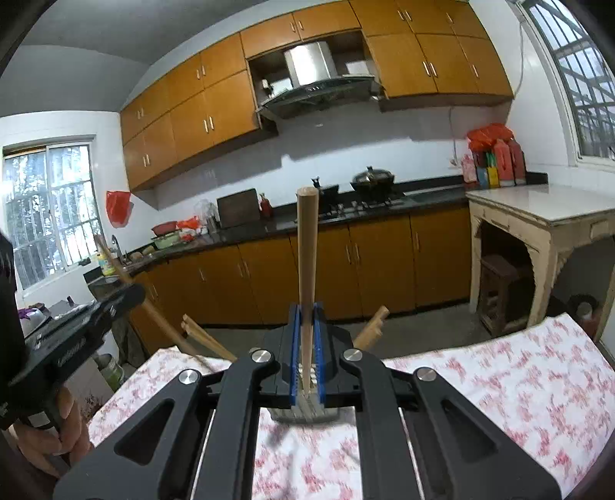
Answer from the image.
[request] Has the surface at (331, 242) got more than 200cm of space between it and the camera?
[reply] no
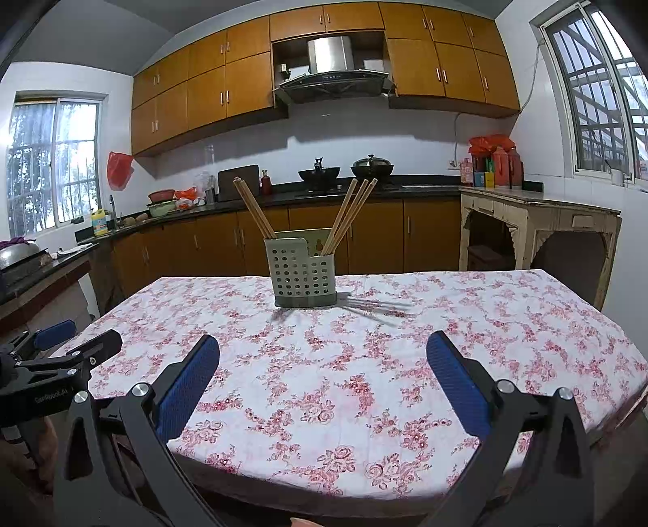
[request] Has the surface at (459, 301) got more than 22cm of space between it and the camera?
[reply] yes
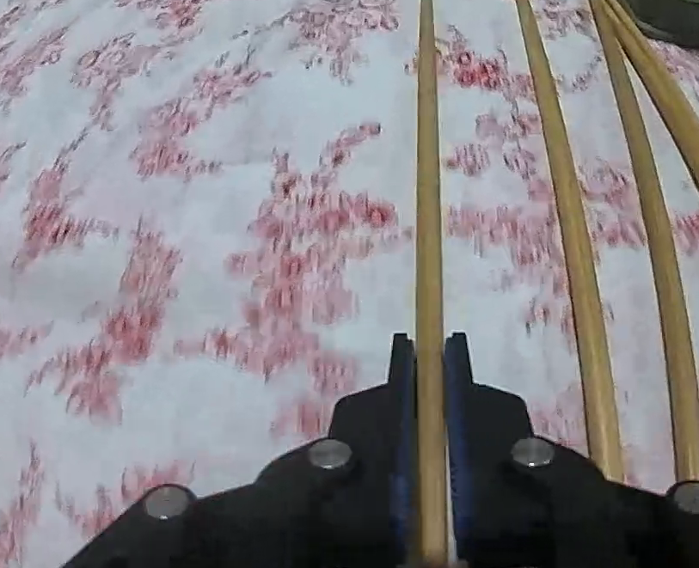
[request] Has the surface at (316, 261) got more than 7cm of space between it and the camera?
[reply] yes
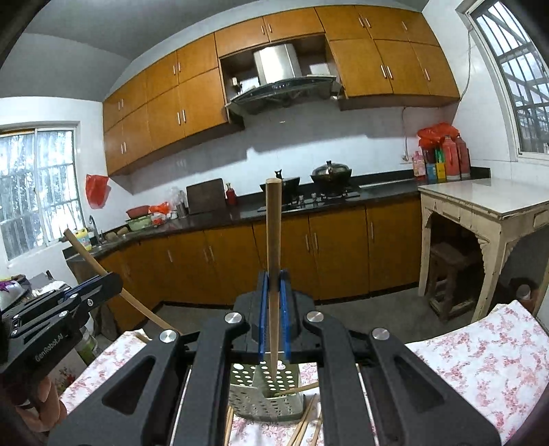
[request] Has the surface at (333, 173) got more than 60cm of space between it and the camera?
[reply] yes
